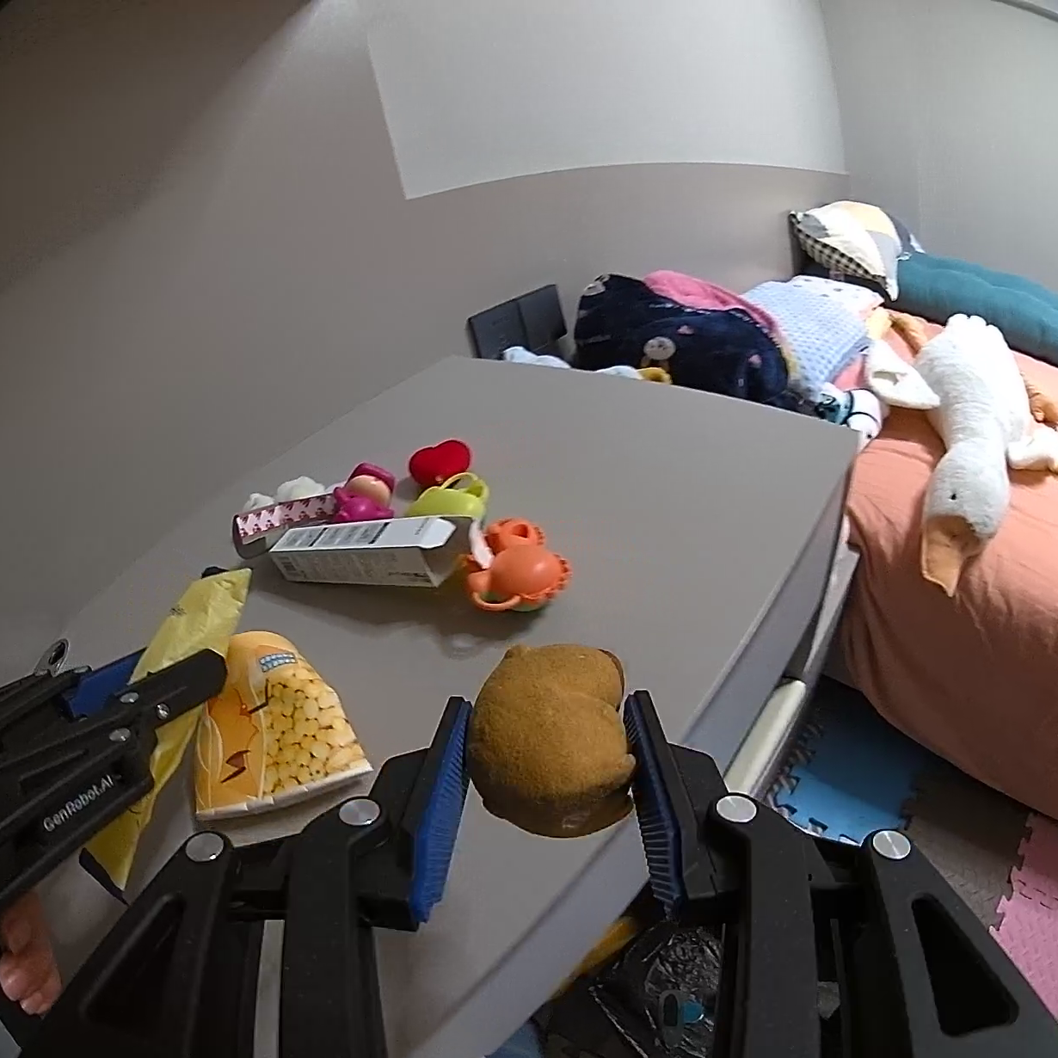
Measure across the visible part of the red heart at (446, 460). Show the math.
Physical size ≈ 4.9 cm
Endpoints: (409, 472), (470, 454)
Size in the image = √((470 - 409)² + (472 - 454)²) = 64 px
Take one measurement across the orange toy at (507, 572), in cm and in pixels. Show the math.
Physical size ≈ 4.9 cm
Endpoints: (473, 601), (545, 542)
Size in the image = √((545 - 473)² + (601 - 542)²) = 93 px
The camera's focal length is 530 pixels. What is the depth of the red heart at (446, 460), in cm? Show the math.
Distance = focal length · physical size / size in the image = 530 · 4.9 / 64 = 40.6 cm
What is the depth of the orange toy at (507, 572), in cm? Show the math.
Distance = focal length · physical size / size in the image = 530 · 4.9 / 93 = 27.9 cm
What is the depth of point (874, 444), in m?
0.80
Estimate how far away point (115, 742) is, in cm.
10.2
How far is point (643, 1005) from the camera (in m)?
0.59
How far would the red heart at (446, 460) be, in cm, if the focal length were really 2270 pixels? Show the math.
Distance = focal length · physical size / size in the image = 2270 · 4.9 / 64 = 173.8 cm
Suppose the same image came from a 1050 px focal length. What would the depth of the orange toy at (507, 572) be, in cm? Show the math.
Distance = focal length · physical size / size in the image = 1050 · 4.9 / 93 = 55.3 cm
